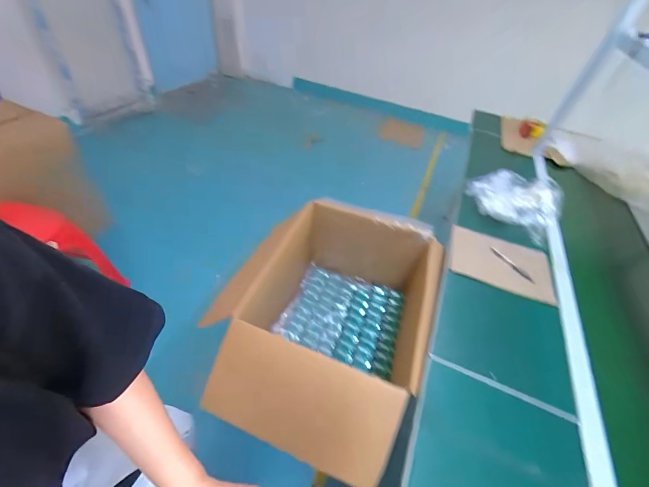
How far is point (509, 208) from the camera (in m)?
0.945
